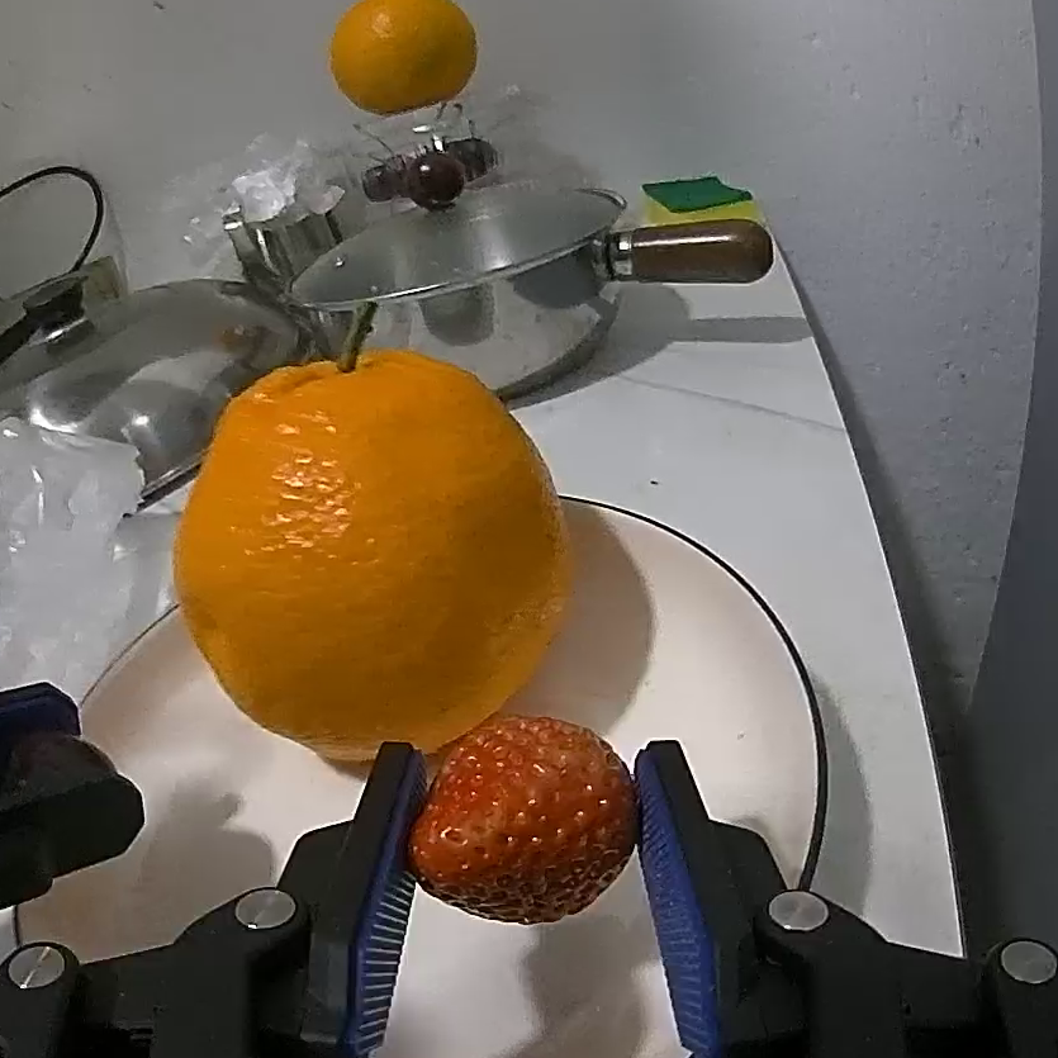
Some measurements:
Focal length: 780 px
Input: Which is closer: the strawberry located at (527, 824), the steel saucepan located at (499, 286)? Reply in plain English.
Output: Measured from the camera, the closer of the strawberry located at (527, 824) and the steel saucepan located at (499, 286) is the strawberry.
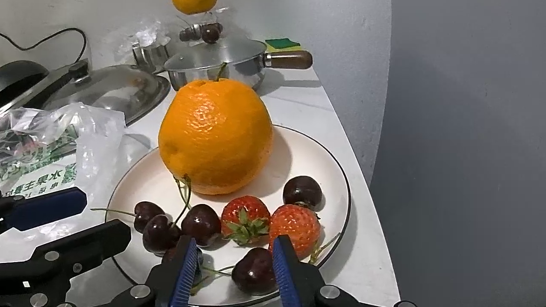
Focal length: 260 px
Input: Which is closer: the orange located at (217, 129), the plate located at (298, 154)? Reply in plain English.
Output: Measured from the camera, the closer of the orange located at (217, 129) and the plate located at (298, 154) is the orange.
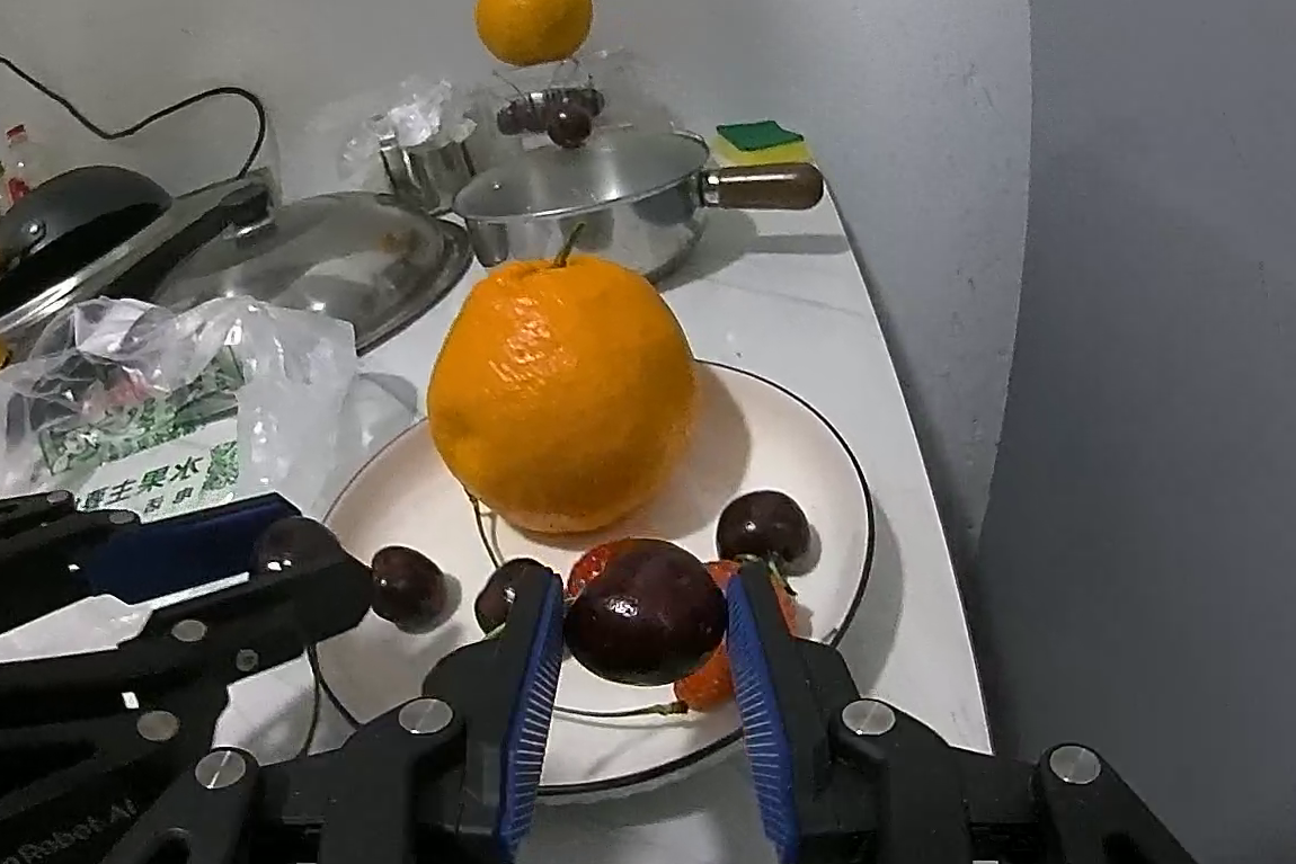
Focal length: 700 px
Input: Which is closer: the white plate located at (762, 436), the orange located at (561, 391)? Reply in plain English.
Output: Measured from the camera, the closer of the white plate located at (762, 436) and the orange located at (561, 391) is the orange.
